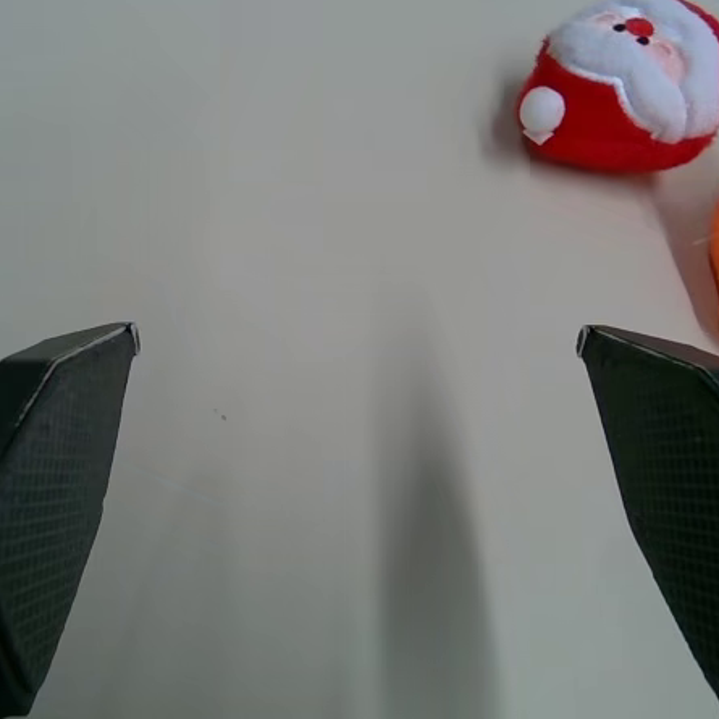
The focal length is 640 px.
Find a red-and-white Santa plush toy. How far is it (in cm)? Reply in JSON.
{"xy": [634, 84], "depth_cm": 18.8}
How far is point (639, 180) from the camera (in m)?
0.23
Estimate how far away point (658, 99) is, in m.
0.19
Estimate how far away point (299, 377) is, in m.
0.15
